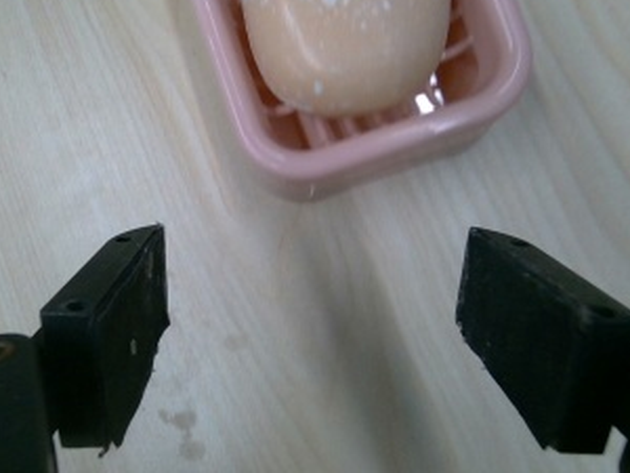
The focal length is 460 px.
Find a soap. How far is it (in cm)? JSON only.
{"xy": [347, 26], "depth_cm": 11.7}
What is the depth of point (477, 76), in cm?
13.5
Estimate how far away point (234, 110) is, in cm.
12.9
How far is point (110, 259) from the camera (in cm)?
8.1
